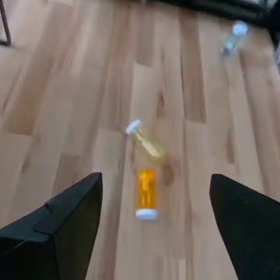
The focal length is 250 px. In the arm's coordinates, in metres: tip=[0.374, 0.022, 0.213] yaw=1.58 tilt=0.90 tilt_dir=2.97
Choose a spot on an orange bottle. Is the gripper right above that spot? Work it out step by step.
Orange bottle: at (145, 193)
Spot straight below the gripper: (105, 252)
Error right in the picture ≈ 0.045 m
Error up in the picture ≈ 0.071 m
Picture right, in the arm's axes = (cos(yaw), sin(yaw)) = (cos(1.58), sin(1.58)) = (-0.009, 1.000)
Picture up, in the arm's axes = (-sin(yaw), cos(yaw)) = (-1.000, -0.009)
Move = error right × picture right + error up × picture up = 0.045 × (-0.009, 1.000) + 0.071 × (-1.000, -0.009) = (-0.071, 0.044) m
New position = tip + move = (0.374, 0.022) + (-0.071, 0.044) = (0.303, 0.066) m
Length of the move = √((-0.071)² + 0.044²) = 0.084 m
Lined up (within 0.02 m)? 0.084 ≥ 0.02, so no
